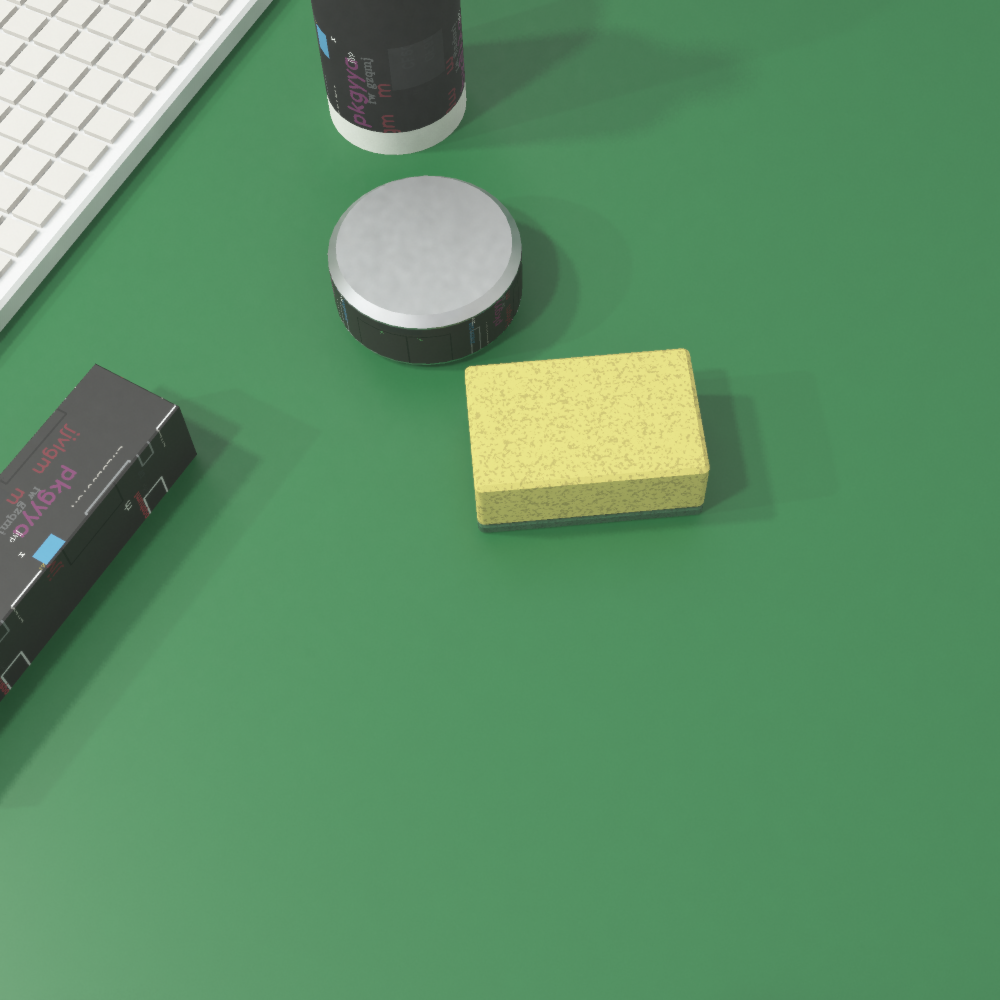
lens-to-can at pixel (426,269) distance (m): 0.675
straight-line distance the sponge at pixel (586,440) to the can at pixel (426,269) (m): 0.111
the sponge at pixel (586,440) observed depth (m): 0.628
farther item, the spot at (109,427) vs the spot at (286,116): spot at (286,116)
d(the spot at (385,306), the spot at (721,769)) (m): 0.238
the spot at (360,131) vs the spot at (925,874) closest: spot at (925,874)
